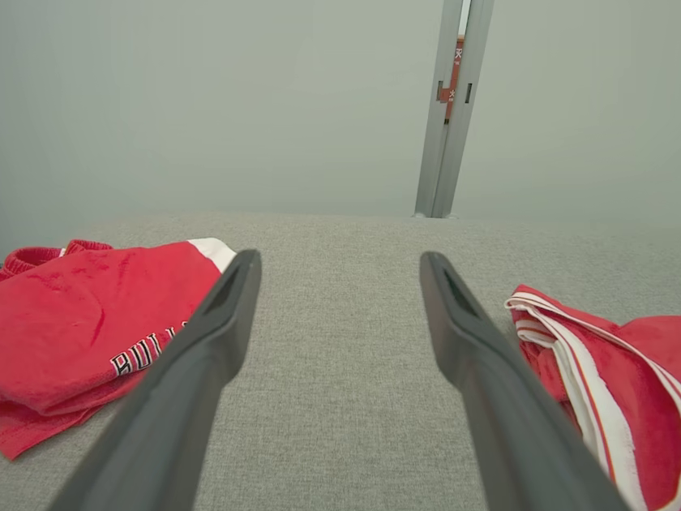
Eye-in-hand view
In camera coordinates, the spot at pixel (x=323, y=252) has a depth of 41.3 cm.
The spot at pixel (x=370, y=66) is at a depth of 67.9 cm.
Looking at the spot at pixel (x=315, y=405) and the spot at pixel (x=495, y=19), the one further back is the spot at pixel (x=495, y=19).
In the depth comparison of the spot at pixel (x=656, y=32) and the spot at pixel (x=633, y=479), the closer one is the spot at pixel (x=633, y=479).
